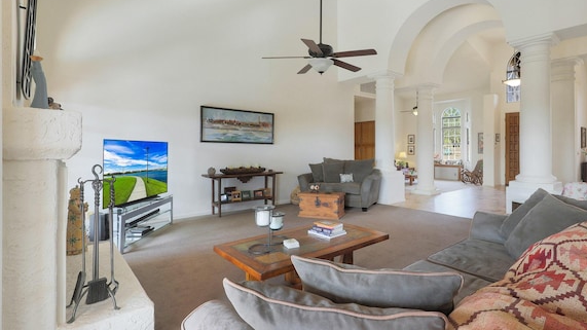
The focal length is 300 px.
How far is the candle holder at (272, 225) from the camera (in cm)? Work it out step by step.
Edges: (272, 205), (262, 254)
True size: about 36.4 cm
Size in the image = sqrt((272 - 262)^2 + (254 - 205)^2) = 50 px
Distance from the camera = focal length * true size / size in the image = 300 * 36.4 / 50 = 218.4 cm
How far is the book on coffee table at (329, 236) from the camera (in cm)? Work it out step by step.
Edges: (307, 233), (346, 234)
True size: about 31.7 cm
Size in the image = sqrt((346 - 307)^2 + (234 - 233)^2) = 39 px
Distance from the camera = focal length * true size / size in the image = 300 * 31.7 / 39 = 243.8 cm
